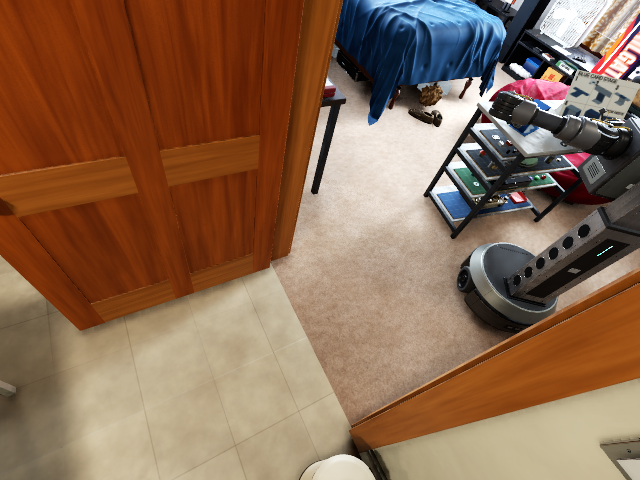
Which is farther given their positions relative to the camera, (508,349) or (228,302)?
(228,302)

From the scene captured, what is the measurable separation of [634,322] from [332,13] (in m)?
1.03

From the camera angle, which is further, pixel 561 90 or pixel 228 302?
pixel 561 90

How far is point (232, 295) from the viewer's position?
6.059 ft

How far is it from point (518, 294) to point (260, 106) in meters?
1.67

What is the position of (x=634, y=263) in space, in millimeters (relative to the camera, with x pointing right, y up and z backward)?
(2480, -185, -2633)

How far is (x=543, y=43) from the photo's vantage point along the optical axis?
12.740 ft

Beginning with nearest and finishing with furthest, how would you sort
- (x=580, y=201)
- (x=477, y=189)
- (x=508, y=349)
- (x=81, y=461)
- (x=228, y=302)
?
1. (x=508, y=349)
2. (x=81, y=461)
3. (x=228, y=302)
4. (x=477, y=189)
5. (x=580, y=201)

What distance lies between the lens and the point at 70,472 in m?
1.30

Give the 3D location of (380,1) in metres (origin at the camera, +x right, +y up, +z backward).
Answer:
(0.531, 2.094, -2.930)

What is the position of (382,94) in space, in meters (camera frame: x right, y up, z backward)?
(0.563, 1.311, -3.007)

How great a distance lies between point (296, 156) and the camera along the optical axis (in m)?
1.41

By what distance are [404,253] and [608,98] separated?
4.884 feet

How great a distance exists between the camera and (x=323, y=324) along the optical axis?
184.8 centimetres

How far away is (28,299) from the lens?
1.64 meters

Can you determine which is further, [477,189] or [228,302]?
[477,189]

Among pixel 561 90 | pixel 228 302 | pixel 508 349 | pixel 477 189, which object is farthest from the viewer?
pixel 561 90

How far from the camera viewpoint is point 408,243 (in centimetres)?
231.2

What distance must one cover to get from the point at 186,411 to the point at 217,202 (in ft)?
3.10

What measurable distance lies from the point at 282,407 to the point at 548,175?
2503mm

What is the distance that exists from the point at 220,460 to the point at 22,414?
0.83m

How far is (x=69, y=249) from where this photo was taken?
1178 mm

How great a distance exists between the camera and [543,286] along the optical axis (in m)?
1.75
